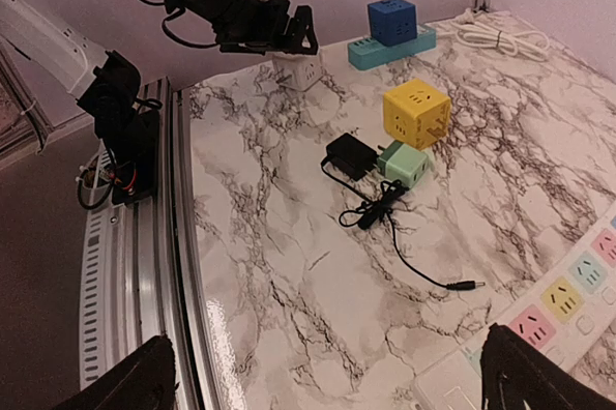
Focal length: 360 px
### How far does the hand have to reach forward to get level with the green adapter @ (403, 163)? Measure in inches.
Approx. 11.2in

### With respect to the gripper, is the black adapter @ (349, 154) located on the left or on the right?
Right

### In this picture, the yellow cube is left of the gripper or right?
Right

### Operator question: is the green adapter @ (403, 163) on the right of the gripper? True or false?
True

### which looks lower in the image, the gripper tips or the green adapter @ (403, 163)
The gripper tips

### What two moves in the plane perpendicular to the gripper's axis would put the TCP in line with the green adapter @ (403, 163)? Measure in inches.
Right: 3.4in; down: 2.5in

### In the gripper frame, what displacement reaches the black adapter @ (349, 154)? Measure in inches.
Right: 1.2in; down: 2.5in; forward: 12.1in

